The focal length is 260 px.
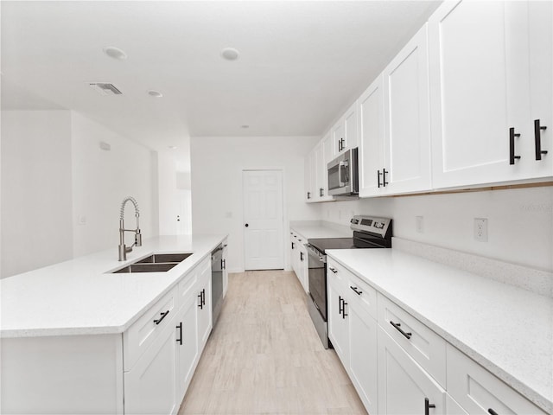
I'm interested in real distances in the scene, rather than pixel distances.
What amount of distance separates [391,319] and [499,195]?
79 centimetres

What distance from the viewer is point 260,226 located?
512 cm

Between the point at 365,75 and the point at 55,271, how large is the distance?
315 centimetres

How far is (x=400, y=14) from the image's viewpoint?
73.0 inches

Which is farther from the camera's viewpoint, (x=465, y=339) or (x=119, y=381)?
(x=119, y=381)

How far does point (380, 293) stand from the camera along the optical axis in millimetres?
1211

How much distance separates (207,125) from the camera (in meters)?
4.38

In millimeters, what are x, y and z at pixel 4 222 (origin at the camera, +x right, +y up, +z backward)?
(-3846, -214, -3658)

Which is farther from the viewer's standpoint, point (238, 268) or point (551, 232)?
point (238, 268)

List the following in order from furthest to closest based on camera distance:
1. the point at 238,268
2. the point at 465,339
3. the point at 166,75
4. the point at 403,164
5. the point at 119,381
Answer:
the point at 238,268 > the point at 166,75 > the point at 403,164 > the point at 119,381 > the point at 465,339

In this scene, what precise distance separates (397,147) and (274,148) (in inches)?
147

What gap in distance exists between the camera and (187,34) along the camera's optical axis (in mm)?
2049

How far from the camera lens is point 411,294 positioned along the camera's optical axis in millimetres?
1071

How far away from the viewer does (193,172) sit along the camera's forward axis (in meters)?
5.03

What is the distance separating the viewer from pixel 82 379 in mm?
896

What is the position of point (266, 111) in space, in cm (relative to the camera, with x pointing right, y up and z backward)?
(-15, 140, -379)

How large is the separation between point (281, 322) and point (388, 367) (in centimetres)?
176

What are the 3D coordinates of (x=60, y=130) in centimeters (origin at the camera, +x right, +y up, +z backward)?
(-309, 110, -369)

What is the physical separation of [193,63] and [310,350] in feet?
9.31

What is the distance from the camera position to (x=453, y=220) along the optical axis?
154 centimetres

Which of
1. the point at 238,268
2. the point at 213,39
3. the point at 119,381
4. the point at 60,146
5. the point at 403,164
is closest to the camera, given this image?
the point at 119,381

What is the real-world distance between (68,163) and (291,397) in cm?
412

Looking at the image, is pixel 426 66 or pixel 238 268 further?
pixel 238 268
